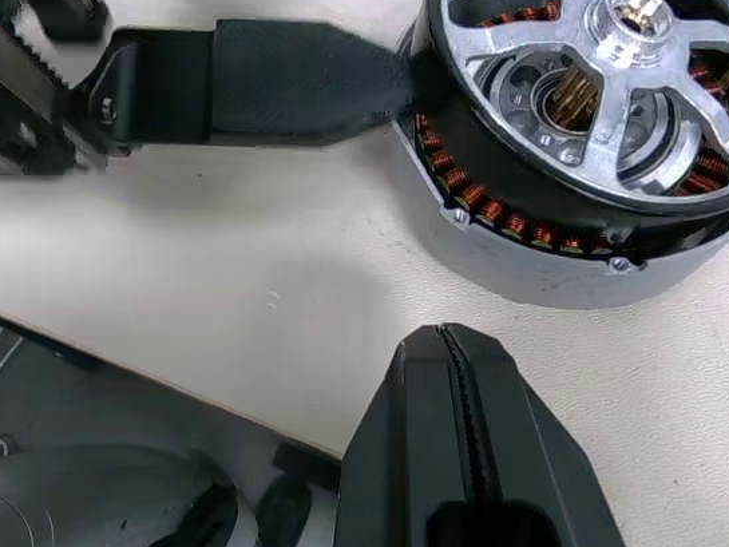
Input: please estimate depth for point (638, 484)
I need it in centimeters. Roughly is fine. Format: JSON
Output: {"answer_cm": 12}
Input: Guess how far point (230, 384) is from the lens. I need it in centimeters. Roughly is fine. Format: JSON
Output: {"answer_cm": 13}
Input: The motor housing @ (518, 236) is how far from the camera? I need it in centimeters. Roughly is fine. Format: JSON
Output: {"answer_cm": 12}
